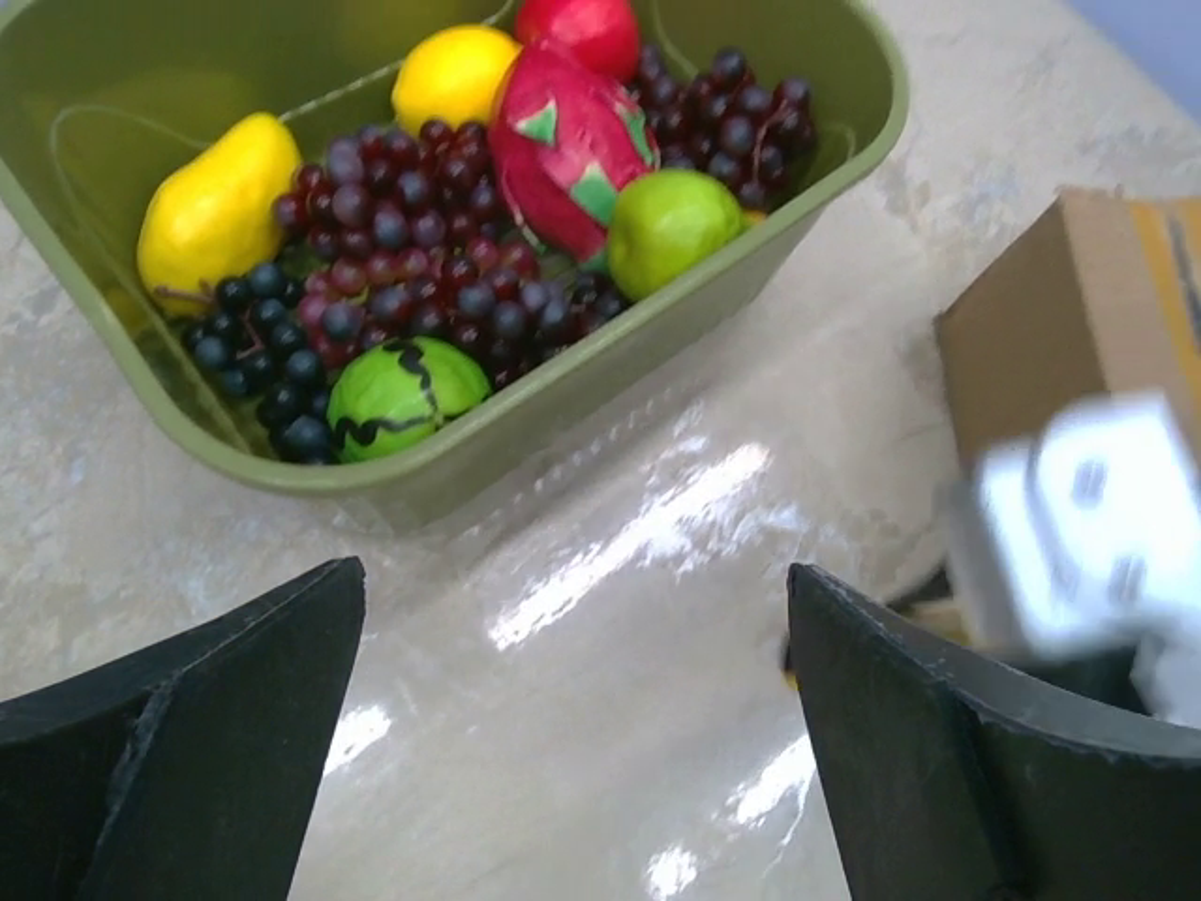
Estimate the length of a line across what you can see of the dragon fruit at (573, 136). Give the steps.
Real span ≈ 9.6 cm
Edges: (525, 231), (605, 76)
Span in the image = sqrt((605 - 525)^2 + (231 - 76)^2) = 174 px
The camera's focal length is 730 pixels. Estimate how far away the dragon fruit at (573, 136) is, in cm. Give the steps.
Depth = focal length * real span / span in the image = 730 * 9.6 / 174 = 40.3 cm
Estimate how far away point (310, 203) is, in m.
0.372
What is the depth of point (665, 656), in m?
0.415
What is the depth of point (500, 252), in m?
0.427
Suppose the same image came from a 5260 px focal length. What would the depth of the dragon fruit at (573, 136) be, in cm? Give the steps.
Depth = focal length * real span / span in the image = 5260 * 9.6 / 174 = 290.2 cm
